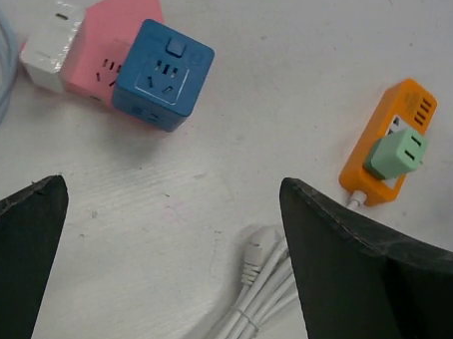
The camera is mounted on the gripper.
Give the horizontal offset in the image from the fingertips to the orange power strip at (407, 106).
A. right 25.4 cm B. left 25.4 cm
A
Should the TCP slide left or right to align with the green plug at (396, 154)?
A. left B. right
B
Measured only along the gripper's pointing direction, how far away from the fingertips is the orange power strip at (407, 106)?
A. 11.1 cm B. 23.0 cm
B
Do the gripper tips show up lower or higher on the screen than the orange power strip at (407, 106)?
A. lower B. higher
A
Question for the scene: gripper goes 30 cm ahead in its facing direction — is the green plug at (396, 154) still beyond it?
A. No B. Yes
A
